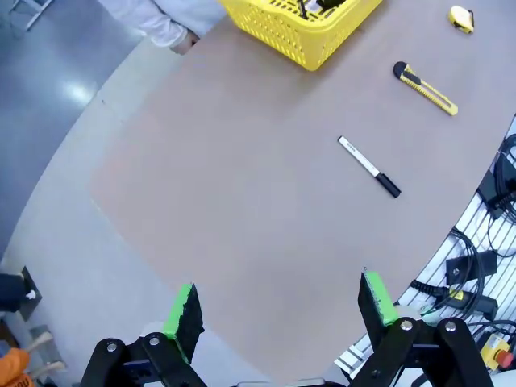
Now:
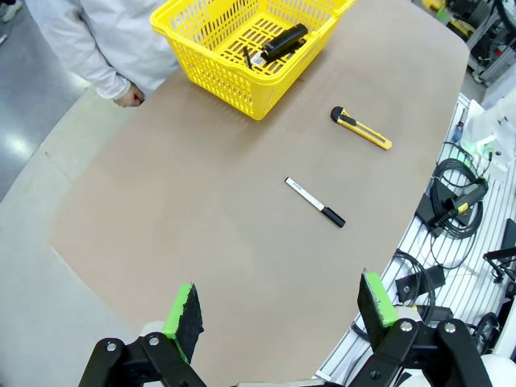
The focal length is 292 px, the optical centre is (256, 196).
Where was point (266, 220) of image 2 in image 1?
[314, 181]
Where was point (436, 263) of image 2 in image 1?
[491, 248]
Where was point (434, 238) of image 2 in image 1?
[492, 219]
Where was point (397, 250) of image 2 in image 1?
[453, 228]
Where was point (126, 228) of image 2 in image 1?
[167, 181]
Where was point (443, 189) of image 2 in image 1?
[508, 166]
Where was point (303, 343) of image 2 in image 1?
[337, 317]
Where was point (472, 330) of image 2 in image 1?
[512, 328]
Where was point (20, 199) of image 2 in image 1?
[76, 146]
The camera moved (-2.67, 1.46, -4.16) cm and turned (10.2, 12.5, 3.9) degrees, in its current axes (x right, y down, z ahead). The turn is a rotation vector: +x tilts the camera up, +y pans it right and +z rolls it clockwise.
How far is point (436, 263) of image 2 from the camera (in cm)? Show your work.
In image 1: (491, 248)
Lens distortion: too large to triangulate
Estimated depth: about 66.1 cm
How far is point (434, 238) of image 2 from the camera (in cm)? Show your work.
In image 1: (492, 219)
Lens distortion: too large to triangulate
Estimated depth: about 67.3 cm
